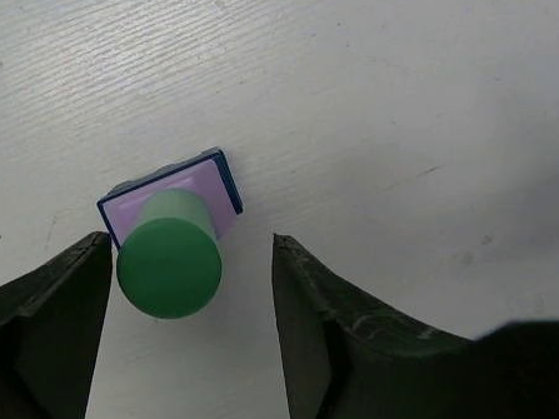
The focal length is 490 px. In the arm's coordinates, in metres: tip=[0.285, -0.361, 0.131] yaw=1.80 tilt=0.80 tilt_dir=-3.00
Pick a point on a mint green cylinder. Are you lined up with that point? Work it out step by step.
Mint green cylinder: at (171, 265)
Going straight down, the gripper lands at: (189, 245)
Error right in the picture ≈ -0.006 m
Error up in the picture ≈ -0.003 m
Picture right, in the arm's axes = (cos(yaw), sin(yaw)) = (cos(1.80), sin(1.80)) = (-0.227, 0.974)
Picture up, in the arm's axes = (-sin(yaw), cos(yaw)) = (-0.974, -0.227)
Move = error right × picture right + error up × picture up = -0.006 × (-0.227, 0.974) + (-0.003) × (-0.974, -0.227) = (0.004, -0.005) m
Goal = tip + move = (0.285, -0.361) + (0.004, -0.005) = (0.289, -0.366) m
Length of the move = √(0.004² + (-0.005)²) = 0.006 m
Lined up (within 0.02 m)? 0.006 < 0.02, so yes
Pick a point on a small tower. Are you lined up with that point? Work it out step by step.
Small tower: at (171, 229)
Going straight down, the gripper lands at: (189, 245)
Error right in the picture ≈ -0.005 m
Error up in the picture ≈ 0.007 m
Picture right, in the arm's axes = (cos(yaw), sin(yaw)) = (cos(1.80), sin(1.80)) = (-0.227, 0.974)
Picture up, in the arm's axes = (-sin(yaw), cos(yaw)) = (-0.974, -0.227)
Move = error right × picture right + error up × picture up = -0.005 × (-0.227, 0.974) + 0.007 × (-0.974, -0.227) = (-0.006, -0.006) m
Goal = tip + move = (0.285, -0.361) + (-0.006, -0.006) = (0.279, -0.367) m
Length of the move = √((-0.006)² + (-0.006)²) = 0.008 m
Lined up (within 0.02 m)? 0.008 < 0.02, so yes
